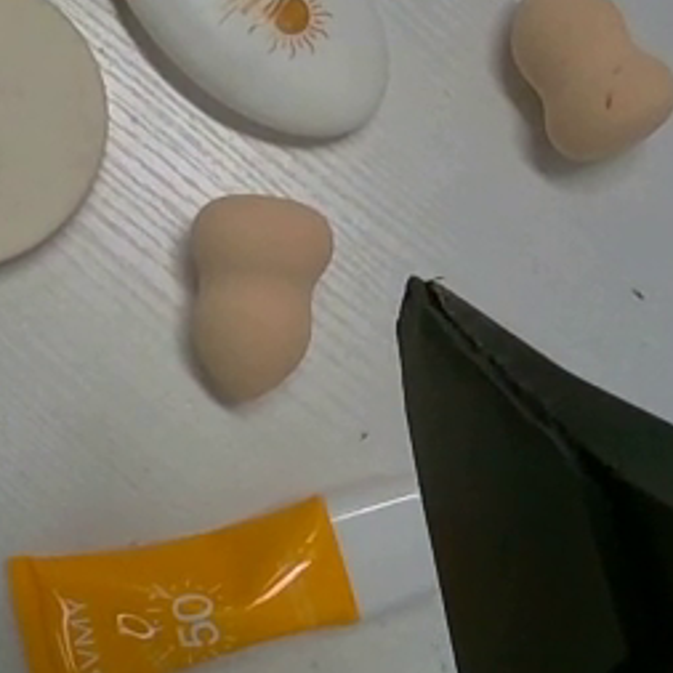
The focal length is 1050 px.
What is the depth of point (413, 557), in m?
0.283
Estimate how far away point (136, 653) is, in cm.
26.8
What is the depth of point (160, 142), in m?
0.313
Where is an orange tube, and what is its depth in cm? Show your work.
Location: (121, 618)
Edge pixels: (26, 645), (347, 570)
Apparent size = √((347 - 26)² + (645 - 570)²) = 330 px
Actual size ≈ 8.7 cm
Distance from the camera = focal length · actual size / apparent size = 1050 · 8.7 / 330 = 27.7 cm
